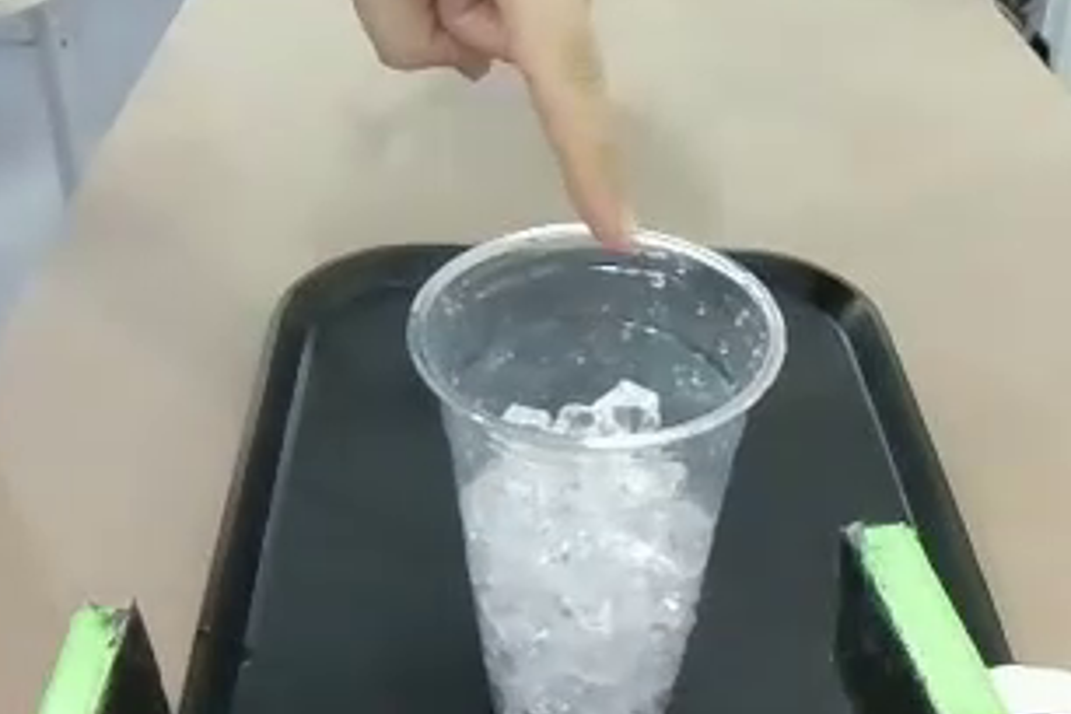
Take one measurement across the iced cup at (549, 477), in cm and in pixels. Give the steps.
Physical size ≈ 12.8 cm
Edges: (487, 667), (624, 252)
Size in pixels = √((624 − 487)² + (667 − 252)²) = 437 px
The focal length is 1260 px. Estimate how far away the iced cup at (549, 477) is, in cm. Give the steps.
Depth = focal length × physical size ÷ size in pixels = 1260 × 12.8 ÷ 437 = 36.9 cm
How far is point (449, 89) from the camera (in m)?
0.753
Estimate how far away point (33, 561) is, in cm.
43.3
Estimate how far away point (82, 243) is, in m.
0.606
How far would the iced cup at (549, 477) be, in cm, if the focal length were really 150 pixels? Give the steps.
Depth = focal length × physical size ÷ size in pixels = 150 × 12.8 ÷ 437 = 4.4 cm
